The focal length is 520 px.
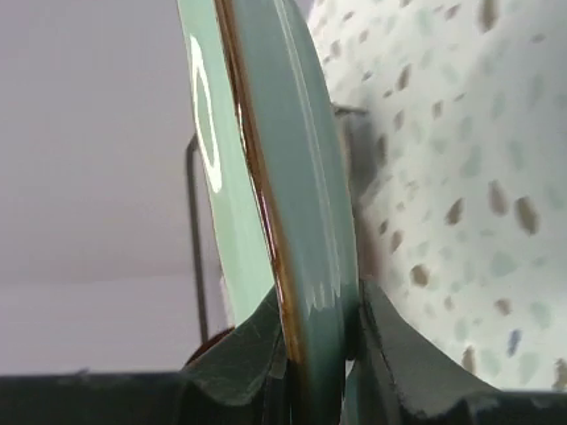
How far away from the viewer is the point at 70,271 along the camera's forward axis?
0.96 metres

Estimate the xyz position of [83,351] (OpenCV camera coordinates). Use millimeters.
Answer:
(-364, 256, 980)

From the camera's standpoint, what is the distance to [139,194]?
78.8 centimetres

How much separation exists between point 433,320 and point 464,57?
17.0 cm

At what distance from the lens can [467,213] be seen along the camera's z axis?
0.30 metres

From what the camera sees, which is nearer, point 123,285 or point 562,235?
point 562,235

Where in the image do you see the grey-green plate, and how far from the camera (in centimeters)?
(272, 166), 9.6 centimeters

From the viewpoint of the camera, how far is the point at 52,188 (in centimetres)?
72.6

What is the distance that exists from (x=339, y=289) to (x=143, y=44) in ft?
1.64

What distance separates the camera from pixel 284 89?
10.2 centimetres

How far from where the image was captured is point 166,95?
61.8 centimetres

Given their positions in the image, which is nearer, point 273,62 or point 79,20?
point 273,62

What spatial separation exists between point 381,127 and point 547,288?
0.19 meters

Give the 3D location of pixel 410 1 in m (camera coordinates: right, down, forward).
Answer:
(0.086, -0.142, 0.346)

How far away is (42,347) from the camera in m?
0.97

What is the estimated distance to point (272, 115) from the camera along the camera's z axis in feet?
0.32

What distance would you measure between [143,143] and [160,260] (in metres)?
0.37

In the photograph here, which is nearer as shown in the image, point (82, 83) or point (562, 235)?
point (562, 235)
